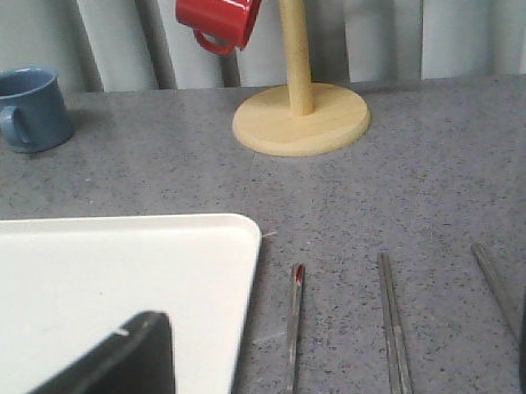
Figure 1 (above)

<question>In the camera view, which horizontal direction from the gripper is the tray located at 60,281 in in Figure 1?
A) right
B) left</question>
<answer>B) left</answer>
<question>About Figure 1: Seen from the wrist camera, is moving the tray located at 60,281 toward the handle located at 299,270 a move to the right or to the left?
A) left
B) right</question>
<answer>B) right</answer>
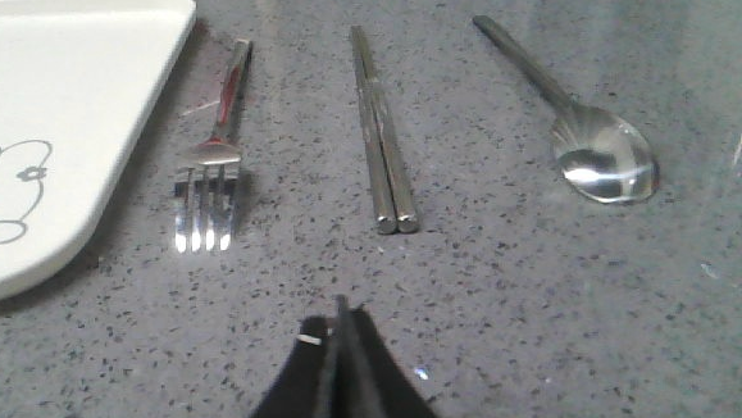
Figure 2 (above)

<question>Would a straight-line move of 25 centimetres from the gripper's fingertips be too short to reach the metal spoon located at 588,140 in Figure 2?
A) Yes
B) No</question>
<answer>B) No</answer>
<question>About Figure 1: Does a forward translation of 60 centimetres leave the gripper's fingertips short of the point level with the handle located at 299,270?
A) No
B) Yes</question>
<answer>A) No</answer>
